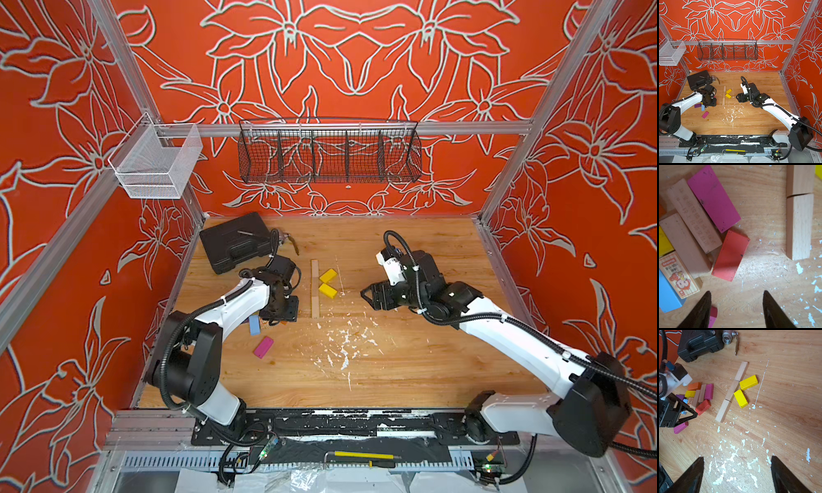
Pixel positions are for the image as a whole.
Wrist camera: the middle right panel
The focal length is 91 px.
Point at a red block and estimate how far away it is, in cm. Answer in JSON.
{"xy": [730, 255], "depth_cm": 11.5}
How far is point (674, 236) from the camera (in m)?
0.10
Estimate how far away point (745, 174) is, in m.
0.11
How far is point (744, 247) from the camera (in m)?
0.11
